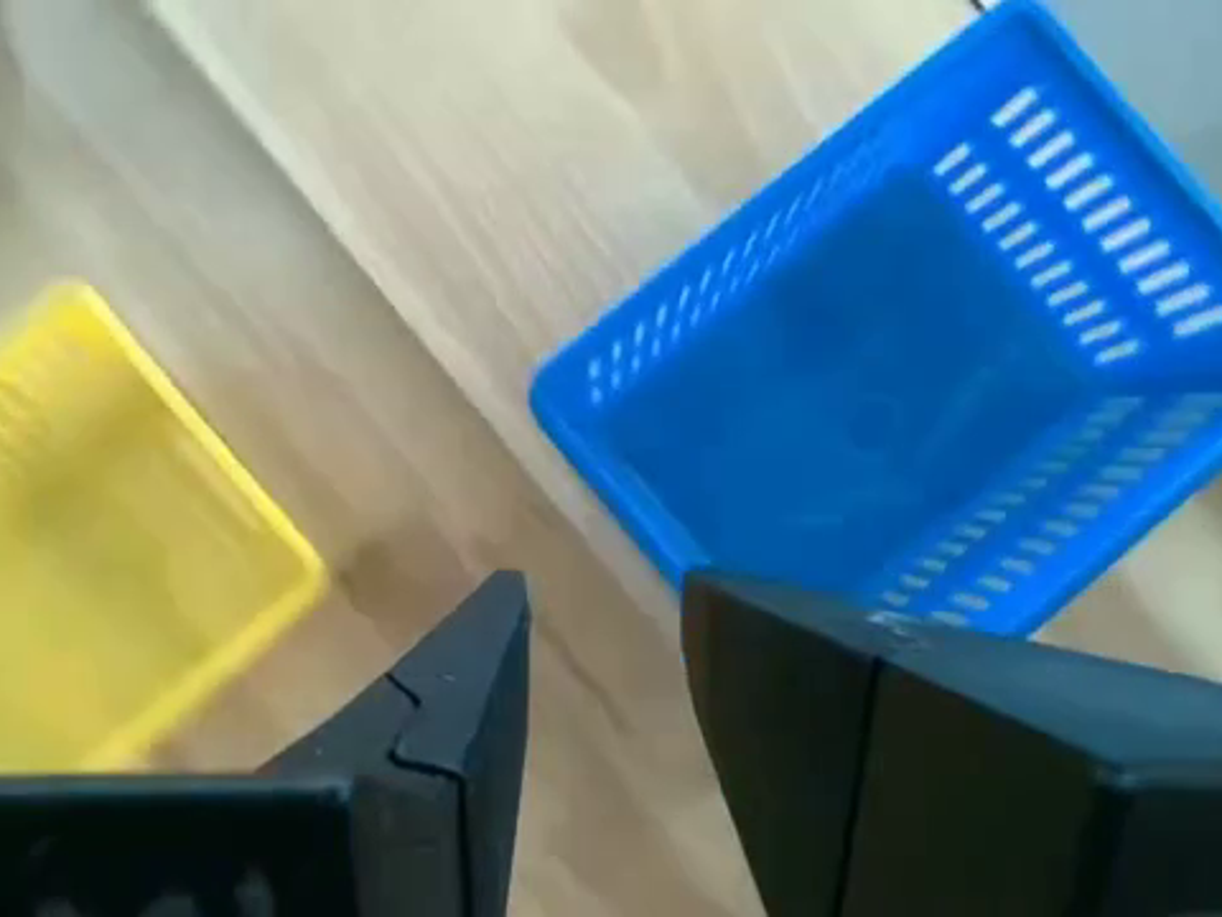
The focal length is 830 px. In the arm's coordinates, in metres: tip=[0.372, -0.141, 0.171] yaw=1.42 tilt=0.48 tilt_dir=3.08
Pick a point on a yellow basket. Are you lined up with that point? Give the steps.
Yellow basket: at (3, 597)
Where the gripper would land: (584, 576)
Offset right in the picture ≈ -0.200 m
Offset up in the picture ≈ -0.009 m
Picture right, in the arm's axes = (cos(yaw), sin(yaw)) = (cos(1.42), sin(1.42)) = (0.150, 0.989)
Picture up, in the arm's axes = (-sin(yaw), cos(yaw)) = (-0.989, 0.150)
Move = offset right × picture right + offset up × picture up = -0.200 × (0.150, 0.989) + (-0.009) × (-0.989, 0.150) = (-0.021, -0.199) m
New position = tip + move = (0.372, -0.141) + (-0.021, -0.199) = (0.351, -0.340) m
Distance to move = √((-0.021)² + (-0.199)²) = 0.200 m
Lined up (within 0.02 m)? 0.200 ≥ 0.02, so no
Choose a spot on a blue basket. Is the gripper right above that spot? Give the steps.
Blue basket: at (905, 403)
Where the gripper would land: (584, 576)
Offset right in the picture ≈ 0.101 m
Offset up in the picture ≈ 0.055 m
Picture right, in the arm's axes = (cos(yaw), sin(yaw)) = (cos(1.42), sin(1.42)) = (0.150, 0.989)
Picture up, in the arm's axes = (-sin(yaw), cos(yaw)) = (-0.989, 0.150)
Move = offset right × picture right + offset up × picture up = 0.101 × (0.150, 0.989) + 0.055 × (-0.989, 0.150) = (-0.039, 0.108) m
New position = tip + move = (0.372, -0.141) + (-0.039, 0.108) = (0.333, -0.033) m
Distance to move = √((-0.039)² + 0.108²) = 0.115 m
Lined up (within 0.02 m)? 0.115 ≥ 0.02, so no
